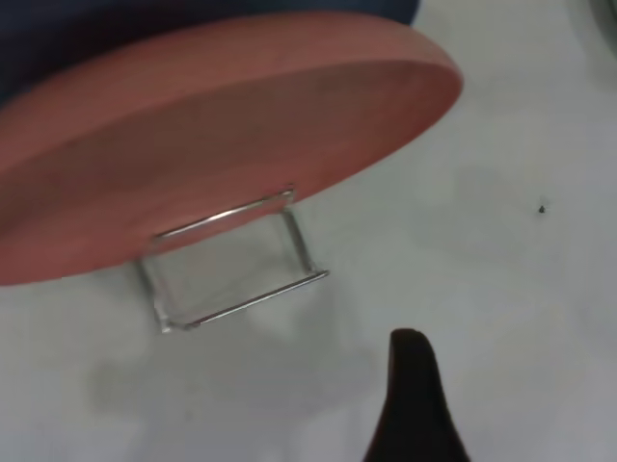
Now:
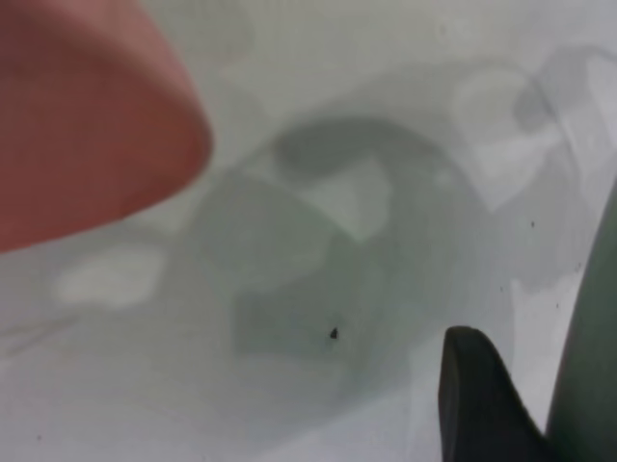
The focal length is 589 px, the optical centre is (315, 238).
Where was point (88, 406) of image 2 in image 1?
[394, 278]
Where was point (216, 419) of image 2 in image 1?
[470, 282]
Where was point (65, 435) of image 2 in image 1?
[385, 295]
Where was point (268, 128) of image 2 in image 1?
[466, 92]
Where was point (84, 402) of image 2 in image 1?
[391, 276]
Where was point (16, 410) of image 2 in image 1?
[358, 283]
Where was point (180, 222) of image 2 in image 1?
[423, 165]
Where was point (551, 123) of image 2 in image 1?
out of view
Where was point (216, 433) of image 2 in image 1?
[471, 291]
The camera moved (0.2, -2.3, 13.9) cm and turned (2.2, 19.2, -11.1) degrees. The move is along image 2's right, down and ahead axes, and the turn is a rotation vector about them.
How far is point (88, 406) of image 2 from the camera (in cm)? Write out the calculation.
Match in image 1: (394, 278)
Lens distortion: small
Corrected for the turn = (394, 278) rotated by (-2.2, -19.2, 11.1) degrees = (184, 297)
Disparity in y = 297 - 406 = -109 px
Pixels from centre = 297 - 238 = 59 px
Depth = (focal length × move down - pixels from centre × move ahead) / disparity = (589 × (-2.3) - 59 × 13.9) / (-109) = (-1354.7 - 820.1) / (-109) = -2174.8 / (-109) = 20.0 cm
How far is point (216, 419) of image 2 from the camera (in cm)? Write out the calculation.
Match in image 1: (470, 282)
Lens distortion: small
Corrected for the turn = (470, 282) rotated by (-2.2, -19.2, 11.1) degrees = (257, 313)
Disparity in y = 313 - 419 = -106 px
Pixels from centre = 313 - 238 = 75 px
Depth = (focal length × move down - pixels from centre × move ahead) / disparity = (589 × (-2.3) - 75 × 13.9) / (-106) = (-1354.7 - 1042.5) / (-106) = -2397.2 / (-106) = 22.6 cm
